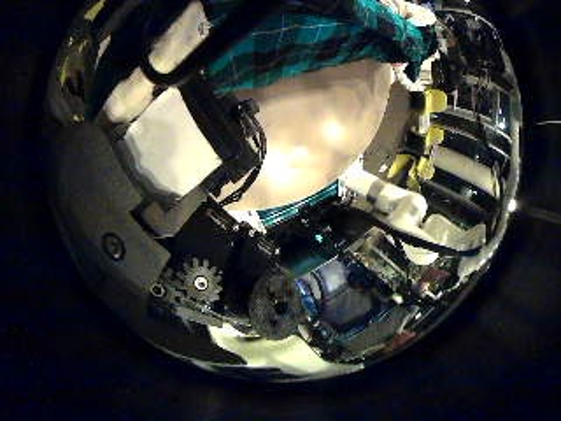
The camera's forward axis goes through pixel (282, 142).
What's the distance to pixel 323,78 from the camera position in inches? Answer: 11.3 inches
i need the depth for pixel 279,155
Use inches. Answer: 11.5 inches
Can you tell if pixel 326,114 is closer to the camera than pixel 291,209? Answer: yes
